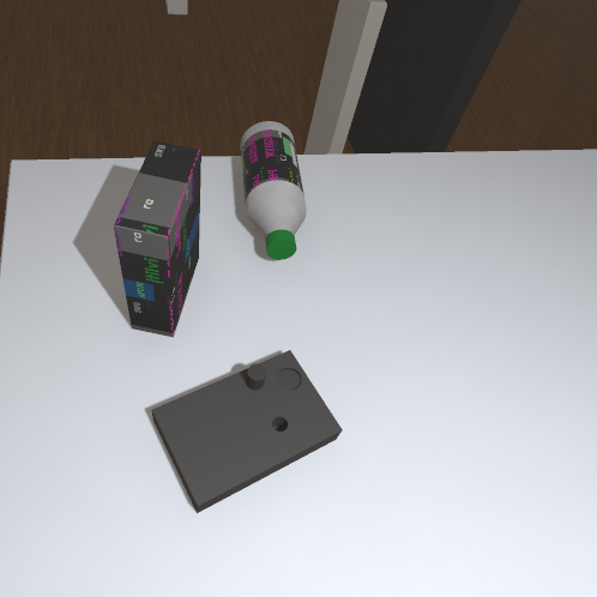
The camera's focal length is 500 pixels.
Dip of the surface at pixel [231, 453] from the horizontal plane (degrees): 0
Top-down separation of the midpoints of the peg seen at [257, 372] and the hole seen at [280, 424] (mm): 42
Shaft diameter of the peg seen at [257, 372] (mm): 16
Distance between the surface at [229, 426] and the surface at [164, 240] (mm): 152
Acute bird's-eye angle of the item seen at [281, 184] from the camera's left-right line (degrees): 83
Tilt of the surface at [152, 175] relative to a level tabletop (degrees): 0
